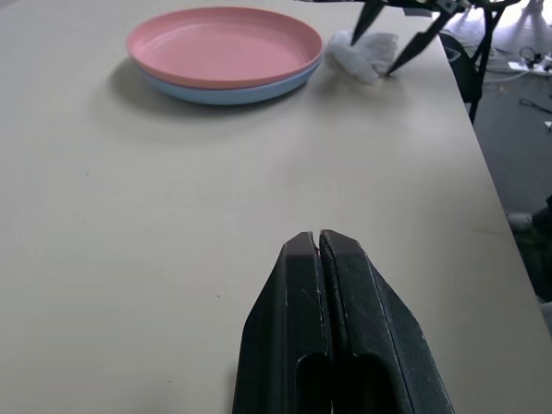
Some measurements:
Question: Ranking the point at [394, 346] and the point at [517, 258] by distance from the camera, which comes out farther?
1. the point at [394, 346]
2. the point at [517, 258]
Answer: 2

Question: distance from camera to the point at [549, 338]?
1. 33 cm
2. 10 cm
3. 18 cm
4. 60 cm
Answer: 3

Question: From this vantage point, how far off is the point at [333, 158]?
1. 48 cm
2. 28 cm
Answer: 2

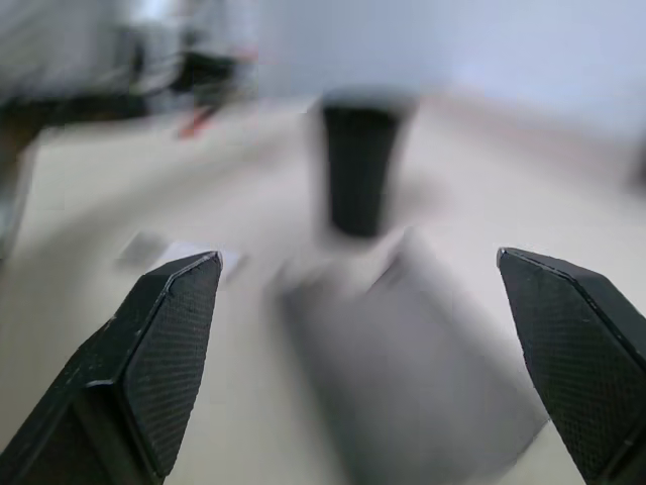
Question: Ranking the point at [121, 245] and the point at [154, 399] by distance from the camera, which comes out farther?
1. the point at [121, 245]
2. the point at [154, 399]
Answer: 1

Question: distance from camera to the point at [558, 296]?
1. 1 cm
2. 4 cm
3. 8 cm
4. 2 cm
Answer: 3

Question: From this vantage point, how far off is the point at [163, 399]?
1. 9 cm
2. 7 cm
Answer: 2

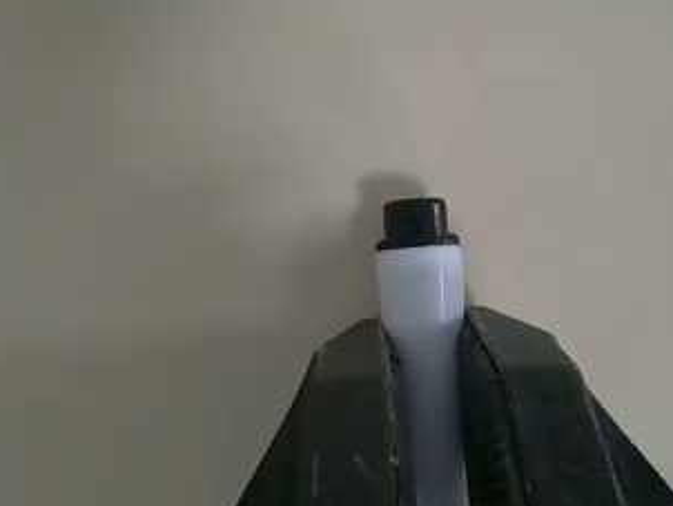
Question: distance from camera to the point at [337, 108]?
1. 17 cm
2. 45 cm
3. 10 cm
4. 28 cm
Answer: 3

Question: From this vantage point, how far off is the point at [504, 81]?
1. 10 cm
2. 7 cm
Answer: 1

